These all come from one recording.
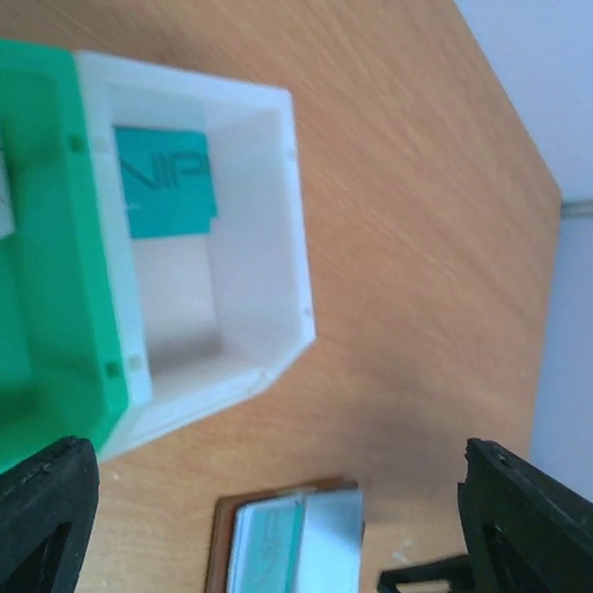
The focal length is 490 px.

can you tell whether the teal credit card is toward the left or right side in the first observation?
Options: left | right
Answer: left
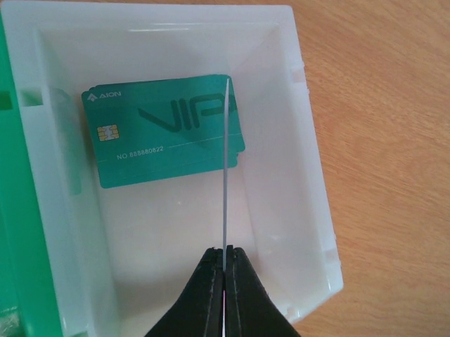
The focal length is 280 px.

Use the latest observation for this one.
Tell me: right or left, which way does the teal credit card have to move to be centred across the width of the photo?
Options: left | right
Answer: right
